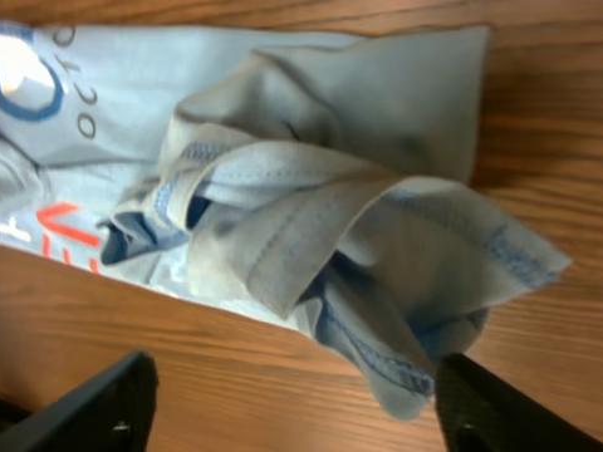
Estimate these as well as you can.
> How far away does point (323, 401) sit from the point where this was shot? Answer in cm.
Estimated at 28.6cm.
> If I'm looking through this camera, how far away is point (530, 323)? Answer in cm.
The depth is 20.6cm.
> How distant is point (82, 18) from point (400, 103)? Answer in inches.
Looks like 6.9in.
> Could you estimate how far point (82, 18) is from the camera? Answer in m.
I'd estimate 0.214m.
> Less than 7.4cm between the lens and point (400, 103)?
no
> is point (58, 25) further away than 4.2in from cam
yes
